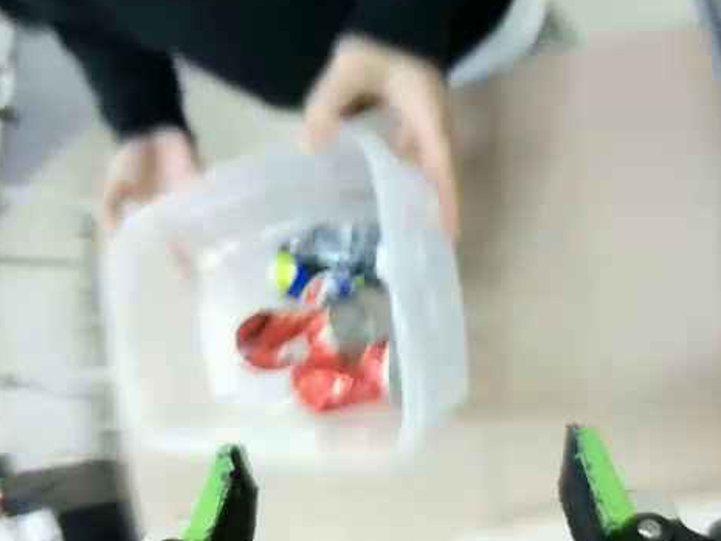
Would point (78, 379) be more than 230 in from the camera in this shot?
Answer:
No.
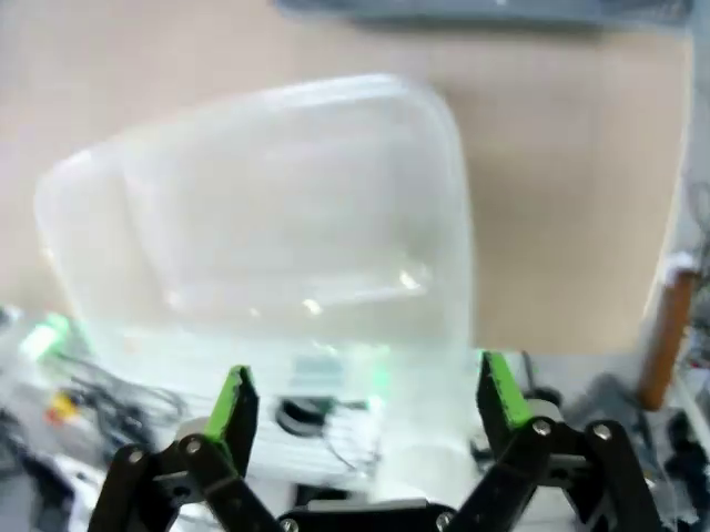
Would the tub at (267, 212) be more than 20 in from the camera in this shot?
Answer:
No.
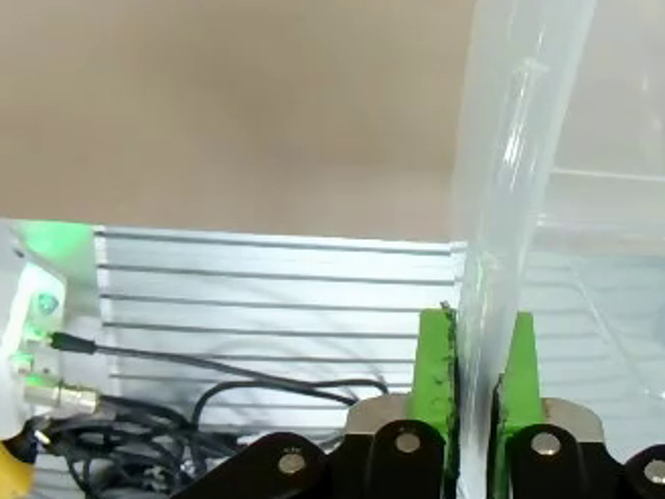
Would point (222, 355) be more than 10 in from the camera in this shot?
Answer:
Yes.
